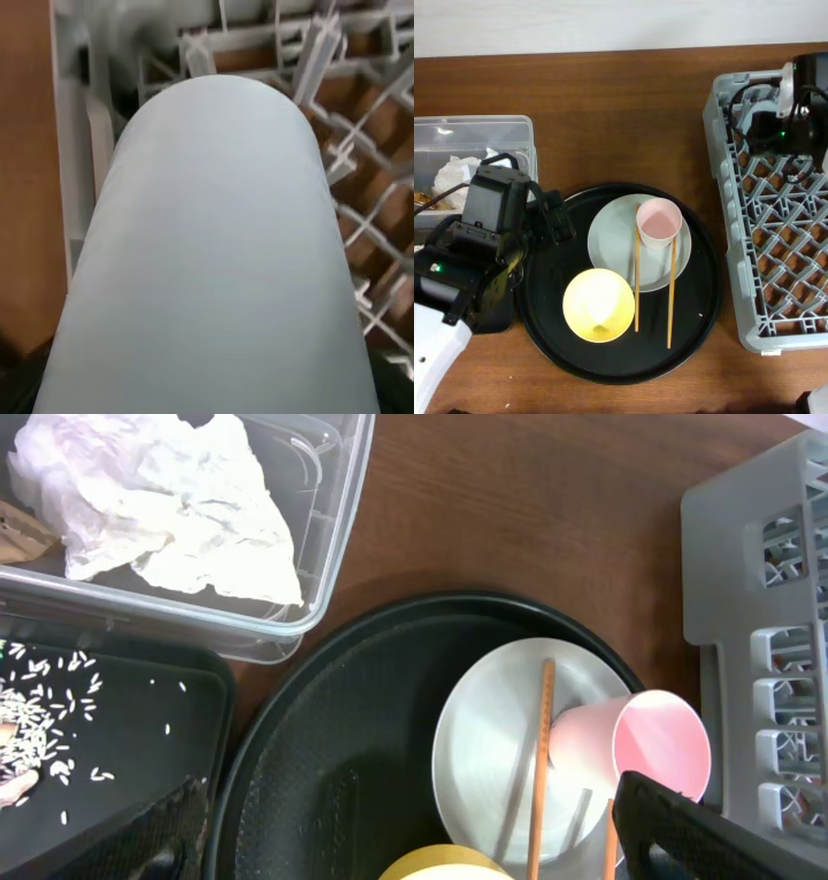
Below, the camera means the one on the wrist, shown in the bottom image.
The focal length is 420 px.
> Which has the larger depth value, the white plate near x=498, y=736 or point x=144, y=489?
The farther one is the white plate near x=498, y=736.
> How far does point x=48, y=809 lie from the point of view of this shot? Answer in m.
0.241 metres or so.
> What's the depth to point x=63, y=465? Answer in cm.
23.8 centimetres or so.
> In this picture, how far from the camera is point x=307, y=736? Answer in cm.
28.7 centimetres from the camera.
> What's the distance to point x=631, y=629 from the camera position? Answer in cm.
Point x=631, y=629 sits about 38.6 centimetres away.
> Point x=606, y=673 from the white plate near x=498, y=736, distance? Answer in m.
~0.106 metres
